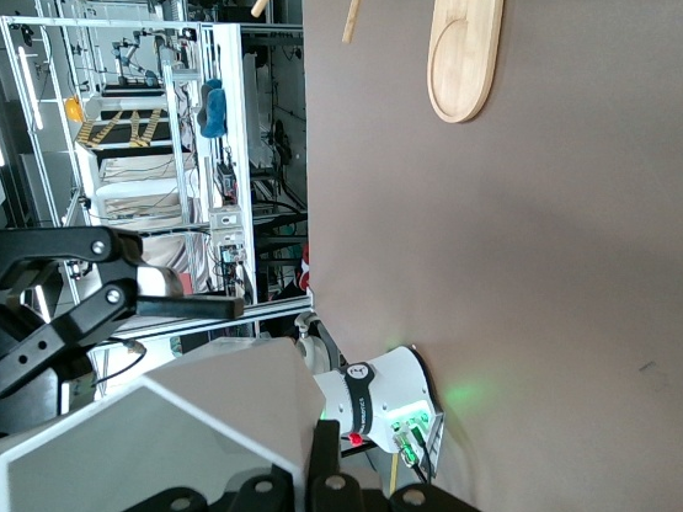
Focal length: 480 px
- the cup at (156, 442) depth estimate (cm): 16
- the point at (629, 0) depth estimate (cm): 43
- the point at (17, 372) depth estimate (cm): 24
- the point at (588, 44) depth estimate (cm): 47
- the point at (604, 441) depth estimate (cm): 51
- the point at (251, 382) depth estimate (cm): 15
